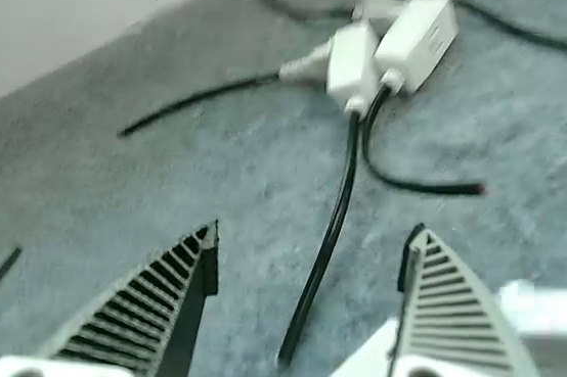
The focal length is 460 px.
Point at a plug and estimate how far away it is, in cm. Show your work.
Pixel: (418, 39)
Edges: (394, 23), (441, 55)
Span in the image = √((441 - 394)² + (55 - 23)²) = 57 px
True span ≈ 3.2 cm
Depth = focal length × true span / span in the image = 460 × 3.2 / 57 = 25.8 cm
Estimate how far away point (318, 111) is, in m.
0.281
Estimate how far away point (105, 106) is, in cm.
38.8
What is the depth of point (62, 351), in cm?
8.4
